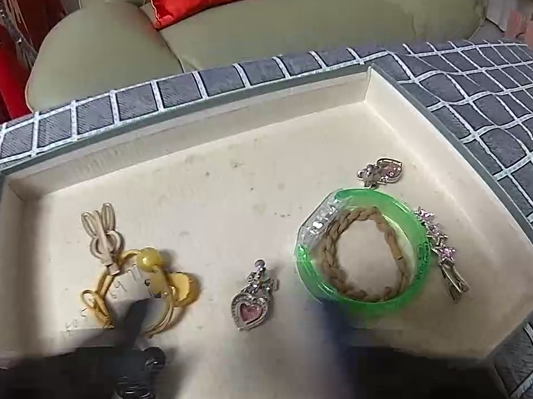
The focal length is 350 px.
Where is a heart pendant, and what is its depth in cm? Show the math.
Pixel: (252, 304)
Opposite edges: (241, 289), (271, 307)
Span in pixels = √((271 − 241)² + (307 − 289)²) = 35 px
True span ≈ 1.7 cm
Distance = focal length × true span / span in pixels = 350 × 1.7 / 35 = 17.0 cm
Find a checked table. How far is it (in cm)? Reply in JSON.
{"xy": [514, 114], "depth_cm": 25.8}
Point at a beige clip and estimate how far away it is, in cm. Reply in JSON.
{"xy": [100, 235], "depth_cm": 19.8}
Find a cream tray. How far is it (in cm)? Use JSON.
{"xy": [446, 159], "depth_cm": 20.3}
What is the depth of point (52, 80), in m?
0.464
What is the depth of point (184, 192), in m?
0.218
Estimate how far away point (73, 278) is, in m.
0.182
